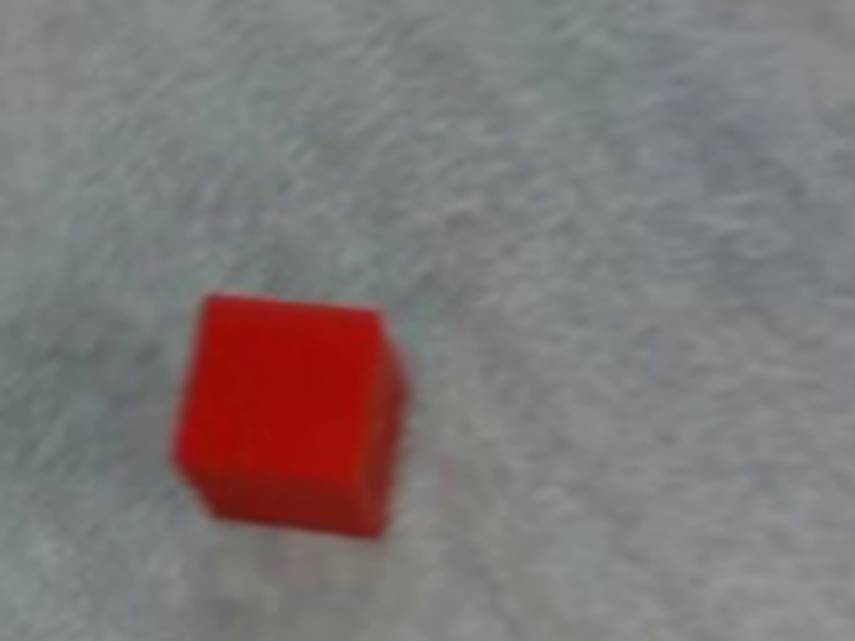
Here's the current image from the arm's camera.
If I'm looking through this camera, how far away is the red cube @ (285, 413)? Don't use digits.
Three hundred sixty-two millimetres.
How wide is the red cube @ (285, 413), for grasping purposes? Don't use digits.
Forty-nine millimetres.
